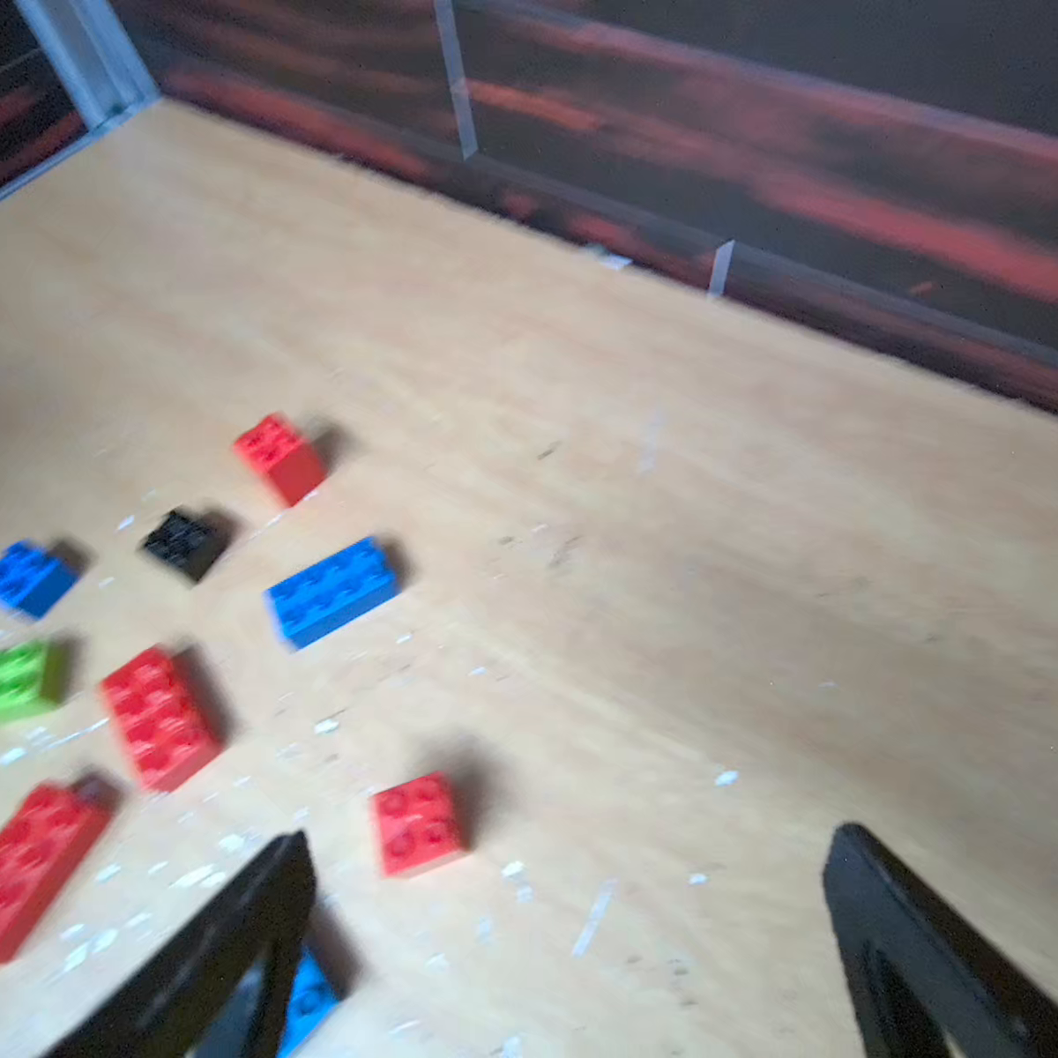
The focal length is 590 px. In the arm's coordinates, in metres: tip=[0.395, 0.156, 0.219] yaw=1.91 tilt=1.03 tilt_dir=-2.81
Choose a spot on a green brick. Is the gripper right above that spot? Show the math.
Green brick: at (17, 689)
Spot straight below the gripper: (556, 904)
Offset right in the picture ~ -0.280 m
Offset up in the picture ~ 0.087 m
Picture right, in the arm's axes = (cos(yaw), sin(yaw)) = (cos(1.91), sin(1.91)) = (-0.333, 0.943)
Picture up, in the arm's axes = (-sin(yaw), cos(yaw)) = (-0.943, -0.333)
Move = offset right * picture right + offset up * picture up = -0.280 * (-0.333, 0.943) + 0.087 * (-0.943, -0.333) = (0.011, -0.293) m
New position = tip + move = (0.395, 0.156) + (0.011, -0.293) = (0.406, -0.137) m
Length of the move = sqrt(0.011**2 + (-0.293)**2) = 0.293 m
Lined up (within 0.02 m)? 0.293 >= 0.02, so no
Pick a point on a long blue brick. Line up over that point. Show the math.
Long blue brick: at (340, 585)
Spot straight below the gripper: (556, 904)
Offset right in the picture ~ -0.119 m
Offset up in the picture ~ 0.138 m
Picture right, in the arm's axes = (cos(yaw), sin(yaw)) = (cos(1.91), sin(1.91)) = (-0.333, 0.943)
Picture up, in the arm's axes = (-sin(yaw), cos(yaw)) = (-0.943, -0.333)
Move = offset right * picture right + offset up * picture up = -0.119 * (-0.333, 0.943) + 0.138 * (-0.943, -0.333) = (-0.091, -0.158) m
New position = tip + move = (0.395, 0.156) + (-0.091, -0.158) = (0.304, -0.002) m
Length of the move = sqrt((-0.091)**2 + (-0.158)**2) = 0.182 m
Lined up to begin with (within 0.02 m)? 0.182 >= 0.02, so no
